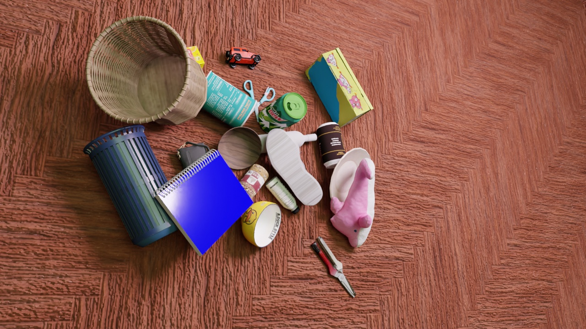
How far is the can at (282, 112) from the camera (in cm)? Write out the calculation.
Endpoints: (261, 128), (304, 99)
Actual span ≈ 14.5 cm
Apparent span = √((304 - 261)² + (128 - 99)²) = 52 px
Focal length ≈ 420 px
Distance = focal length × actual span / apparent span = 420 × 14.5 / 52 = 117.1 cm
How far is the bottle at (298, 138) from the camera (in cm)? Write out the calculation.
Endpoints: (261, 143), (315, 134)
Actual span ≈ 16.0 cm
Apparent span = √((315 - 261)² + (143 - 134)²) = 55 px
Distance = focal length × actual span / apparent span = 420 × 16.0 / 55 = 122.2 cm
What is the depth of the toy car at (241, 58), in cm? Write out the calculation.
Endpoints: (225, 56), (261, 59)
Actual span ≈ 10.3 cm
Apparent span = √((261 - 225)² + (59 - 56)²) = 36 px
Distance = focal length × actual span / apparent span = 420 × 10.3 / 36 = 120.2 cm
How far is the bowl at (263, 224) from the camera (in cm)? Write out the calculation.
Endpoints: (261, 201), (261, 247)
Actual span ≈ 12.0 cm
Apparent span = 247 - 201 = 46 px
Distance = focal length × actual span / apparent span = 420 × 12.0 / 46 = 109.6 cm
